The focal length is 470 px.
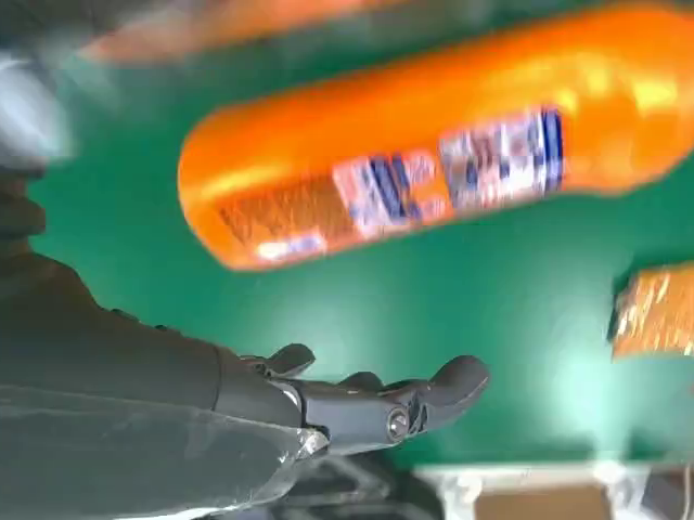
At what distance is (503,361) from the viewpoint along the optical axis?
436 mm

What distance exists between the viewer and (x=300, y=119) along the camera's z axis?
0.202m

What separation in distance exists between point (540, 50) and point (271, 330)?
31.8 cm

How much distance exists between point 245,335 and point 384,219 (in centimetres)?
24.9

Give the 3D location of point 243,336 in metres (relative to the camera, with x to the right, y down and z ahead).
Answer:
(-0.094, 0.070, 0.433)

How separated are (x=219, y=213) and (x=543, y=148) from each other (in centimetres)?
15.0

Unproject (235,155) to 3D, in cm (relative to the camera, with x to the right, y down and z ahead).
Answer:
(-4.9, -4.7, 21.2)

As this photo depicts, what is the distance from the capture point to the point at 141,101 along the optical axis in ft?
0.853

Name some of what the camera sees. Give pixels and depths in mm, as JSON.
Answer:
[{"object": "orange bottle", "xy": [450, 161], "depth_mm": 198}]

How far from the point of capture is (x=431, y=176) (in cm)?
20.4

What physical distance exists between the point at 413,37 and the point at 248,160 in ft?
0.326

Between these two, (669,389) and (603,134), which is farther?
(669,389)

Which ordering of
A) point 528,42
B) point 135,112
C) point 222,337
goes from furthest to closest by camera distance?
1. point 222,337
2. point 135,112
3. point 528,42

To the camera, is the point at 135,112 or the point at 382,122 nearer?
the point at 382,122

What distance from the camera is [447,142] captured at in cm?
19.2

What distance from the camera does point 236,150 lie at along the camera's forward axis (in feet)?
0.693

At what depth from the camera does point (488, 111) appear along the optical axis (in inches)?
7.22

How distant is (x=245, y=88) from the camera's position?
251 millimetres
